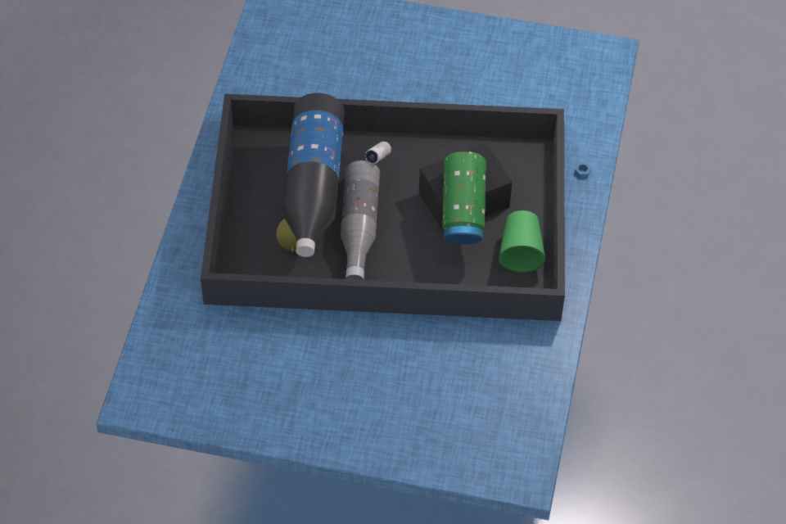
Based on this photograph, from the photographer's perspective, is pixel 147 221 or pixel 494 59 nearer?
pixel 494 59

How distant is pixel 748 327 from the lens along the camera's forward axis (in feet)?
13.118

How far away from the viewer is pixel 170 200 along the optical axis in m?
4.172

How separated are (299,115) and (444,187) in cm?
28.7

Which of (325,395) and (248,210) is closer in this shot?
(325,395)

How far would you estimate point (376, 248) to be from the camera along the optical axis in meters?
3.317

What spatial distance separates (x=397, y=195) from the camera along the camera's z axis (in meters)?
3.385

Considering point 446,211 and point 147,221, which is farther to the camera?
point 147,221

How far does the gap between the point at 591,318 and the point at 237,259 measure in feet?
3.230

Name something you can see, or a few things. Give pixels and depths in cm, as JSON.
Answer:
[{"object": "nut", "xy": [582, 167], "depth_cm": 342.3}]

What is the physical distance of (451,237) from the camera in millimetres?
3237

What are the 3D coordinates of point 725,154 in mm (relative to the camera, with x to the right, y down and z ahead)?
(733, -237, 4265)

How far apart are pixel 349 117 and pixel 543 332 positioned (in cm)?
54.2

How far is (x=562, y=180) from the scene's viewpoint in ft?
10.883

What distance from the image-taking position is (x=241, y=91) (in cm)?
352.3

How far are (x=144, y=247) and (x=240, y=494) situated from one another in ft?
2.074

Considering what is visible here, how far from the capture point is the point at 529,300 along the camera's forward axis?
319.4 centimetres

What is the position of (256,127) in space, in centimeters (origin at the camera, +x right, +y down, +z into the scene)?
(-24.4, -24.1, 347.0)
